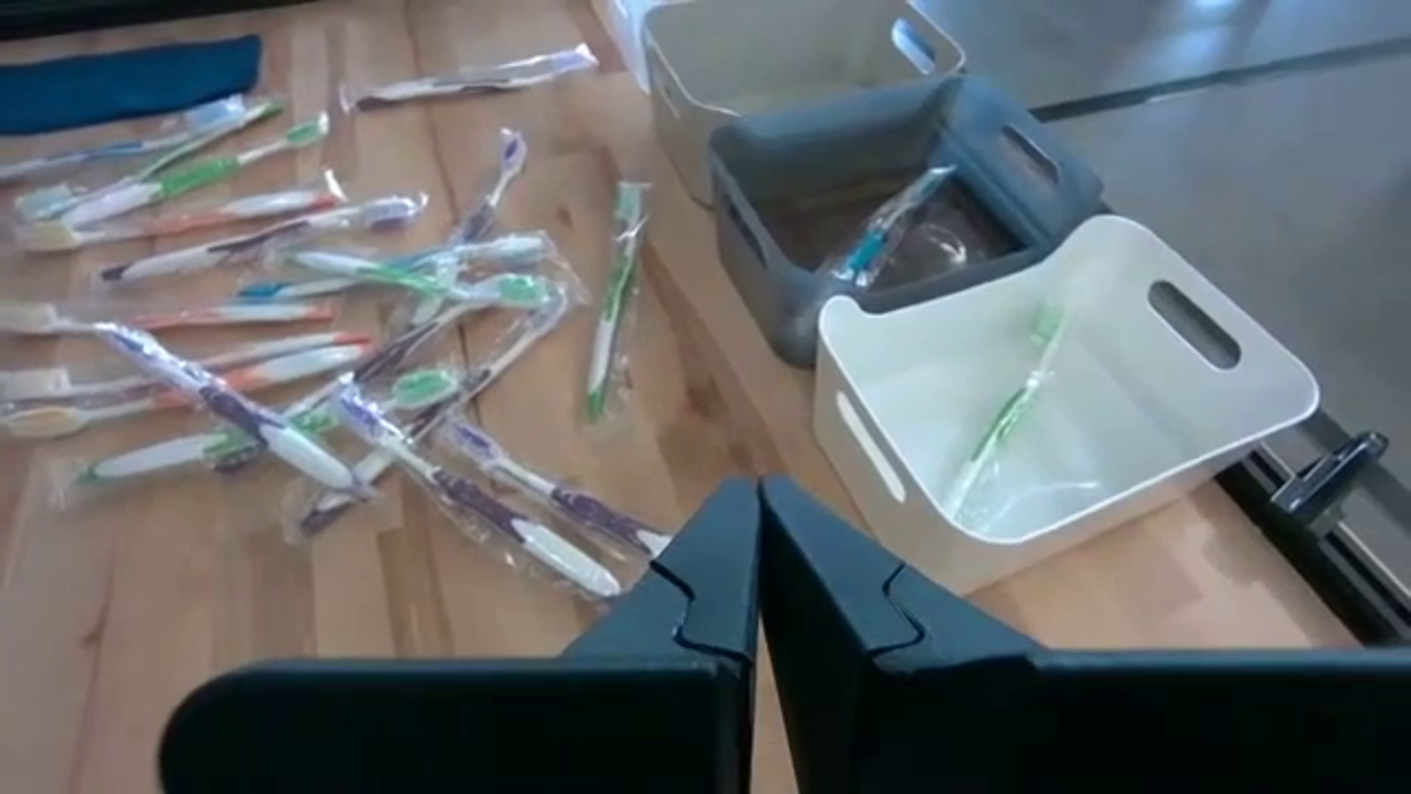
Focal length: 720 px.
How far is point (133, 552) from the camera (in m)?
0.338
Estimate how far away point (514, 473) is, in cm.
36.1
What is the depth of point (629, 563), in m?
0.336
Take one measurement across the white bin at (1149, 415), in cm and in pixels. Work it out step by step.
Actual size ~ 20.5 cm
Opposite edges: (839, 474), (1227, 299)
Apparent size = sqrt((1227 - 839)**2 + (474 - 299)**2) = 426 px
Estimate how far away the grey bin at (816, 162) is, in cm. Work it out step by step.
Actual size ~ 20.7 cm
Opposite edges: (724, 266), (1036, 121)
Apparent size = sqrt((1036 - 724)**2 + (266 - 121)**2) = 344 px
Depth = focal length * actual size / apparent size = 720 * 20.7 / 344 = 43.3 cm
